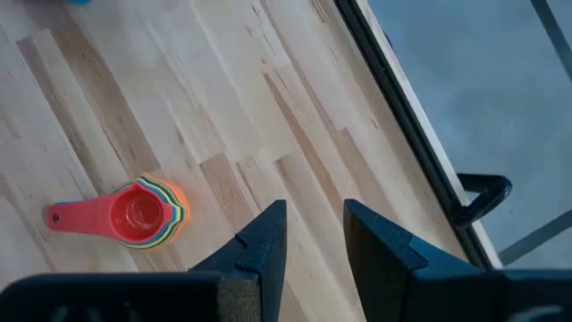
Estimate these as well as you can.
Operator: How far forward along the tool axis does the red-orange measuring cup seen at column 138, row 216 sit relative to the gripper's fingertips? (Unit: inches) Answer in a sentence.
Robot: The along-axis distance from the fingertips to the red-orange measuring cup seen at column 138, row 216 works out to 8 in.
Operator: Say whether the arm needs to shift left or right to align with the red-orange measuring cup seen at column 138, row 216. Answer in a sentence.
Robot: To bring the tool in line with the red-orange measuring cup seen at column 138, row 216, nudge it left.
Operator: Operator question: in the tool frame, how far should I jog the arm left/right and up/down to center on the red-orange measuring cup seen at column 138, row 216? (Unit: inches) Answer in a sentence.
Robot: The alignment correction needed for the red-orange measuring cup seen at column 138, row 216 in gripper coordinates is 8 in to the left and 5 in down.
